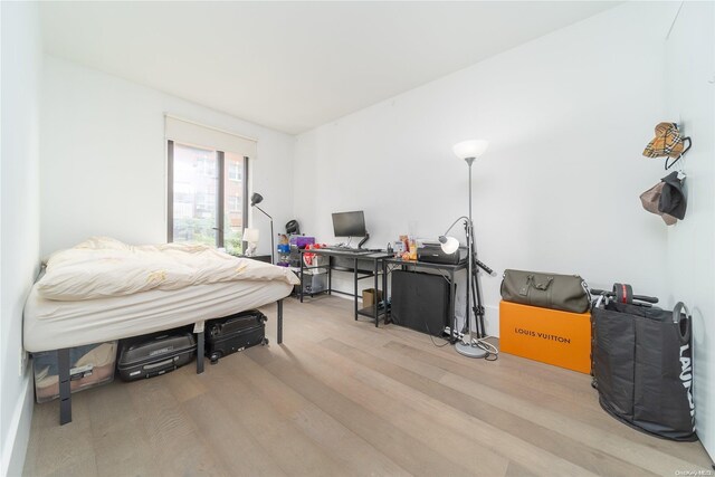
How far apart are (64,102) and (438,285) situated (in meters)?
4.19

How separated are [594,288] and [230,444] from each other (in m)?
2.70

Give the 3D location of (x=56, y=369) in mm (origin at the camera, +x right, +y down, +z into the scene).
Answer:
(-1731, 751, 1503)

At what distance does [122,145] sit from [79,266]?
219cm

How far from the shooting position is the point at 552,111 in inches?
88.7

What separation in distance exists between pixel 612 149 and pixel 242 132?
432 centimetres

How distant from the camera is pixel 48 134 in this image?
257 centimetres

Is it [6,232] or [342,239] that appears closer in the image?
[6,232]

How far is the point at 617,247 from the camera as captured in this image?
1.99 m

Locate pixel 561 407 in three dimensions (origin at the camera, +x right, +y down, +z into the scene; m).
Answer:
(1.18, 0.98, 1.51)

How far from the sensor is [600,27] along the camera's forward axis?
2041 mm

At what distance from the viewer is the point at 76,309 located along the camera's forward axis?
1382 millimetres

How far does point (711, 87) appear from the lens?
4.11ft

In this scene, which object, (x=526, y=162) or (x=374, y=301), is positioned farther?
(x=374, y=301)

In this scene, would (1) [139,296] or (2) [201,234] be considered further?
(2) [201,234]

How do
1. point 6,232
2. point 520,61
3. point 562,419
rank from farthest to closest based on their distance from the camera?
1. point 520,61
2. point 562,419
3. point 6,232

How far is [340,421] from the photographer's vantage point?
1402mm

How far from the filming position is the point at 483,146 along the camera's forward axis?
2.23m

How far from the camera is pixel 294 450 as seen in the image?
1222mm

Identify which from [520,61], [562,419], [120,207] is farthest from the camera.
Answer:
[120,207]

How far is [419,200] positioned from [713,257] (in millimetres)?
2168

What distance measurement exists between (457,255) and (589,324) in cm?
102

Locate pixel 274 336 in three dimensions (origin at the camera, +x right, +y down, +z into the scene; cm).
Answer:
(-79, 94, 249)
